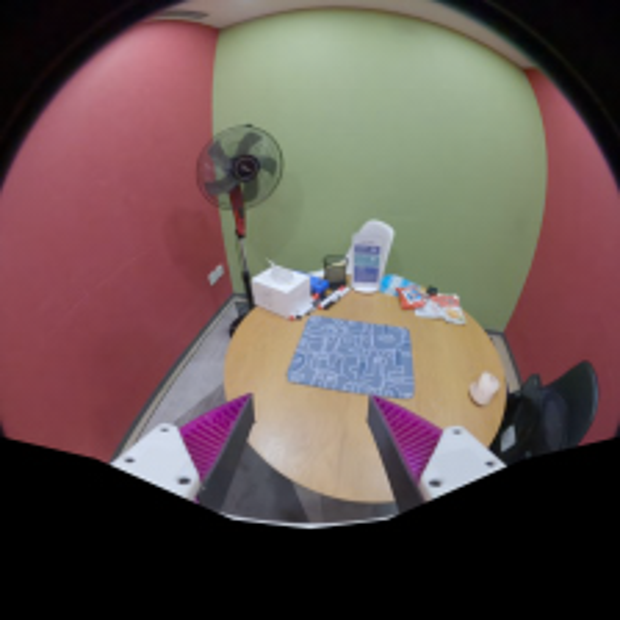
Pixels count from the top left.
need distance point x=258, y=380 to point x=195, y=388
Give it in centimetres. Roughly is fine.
106 cm
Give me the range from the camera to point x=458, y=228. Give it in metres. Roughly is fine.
1.30 m
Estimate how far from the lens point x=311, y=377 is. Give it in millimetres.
543 mm
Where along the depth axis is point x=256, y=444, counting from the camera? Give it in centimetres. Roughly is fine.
41 cm
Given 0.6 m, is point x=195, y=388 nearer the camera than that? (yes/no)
no
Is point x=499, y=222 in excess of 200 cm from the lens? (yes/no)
no
